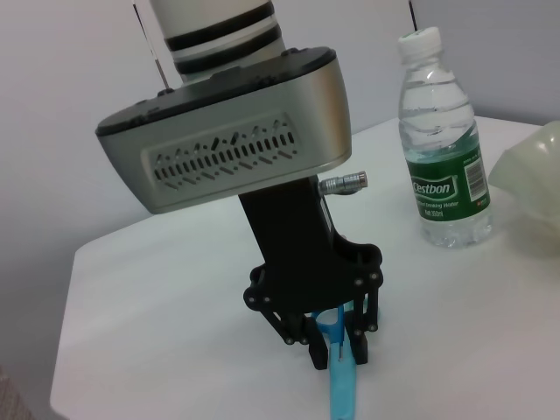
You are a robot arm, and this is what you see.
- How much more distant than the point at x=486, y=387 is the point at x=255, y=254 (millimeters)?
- 261 mm
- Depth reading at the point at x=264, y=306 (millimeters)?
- 321 mm
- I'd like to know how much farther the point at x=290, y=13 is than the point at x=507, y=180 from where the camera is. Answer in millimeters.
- 365 mm
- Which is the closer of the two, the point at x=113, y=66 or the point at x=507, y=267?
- The point at x=507, y=267
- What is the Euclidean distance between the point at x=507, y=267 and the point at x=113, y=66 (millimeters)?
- 584 mm
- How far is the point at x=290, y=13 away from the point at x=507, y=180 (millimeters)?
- 484 mm
